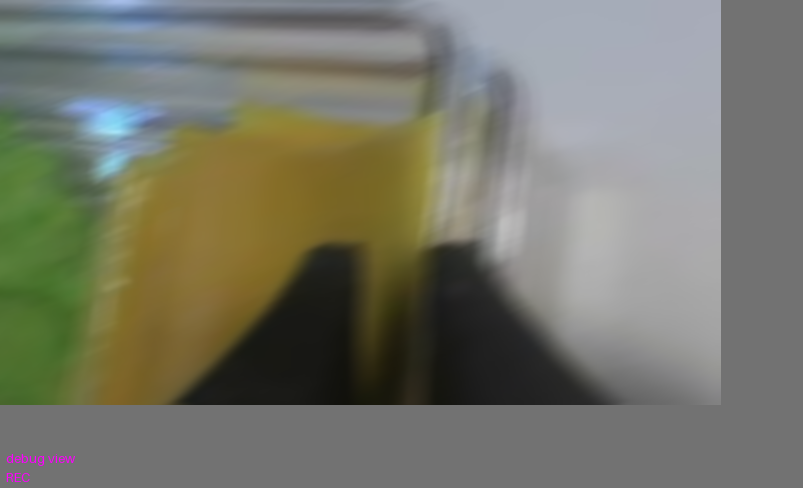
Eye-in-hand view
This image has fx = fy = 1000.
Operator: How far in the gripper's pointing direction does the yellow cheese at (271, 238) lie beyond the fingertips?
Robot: Approx. 0.046 meters.
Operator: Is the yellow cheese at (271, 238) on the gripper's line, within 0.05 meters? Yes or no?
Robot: Yes.
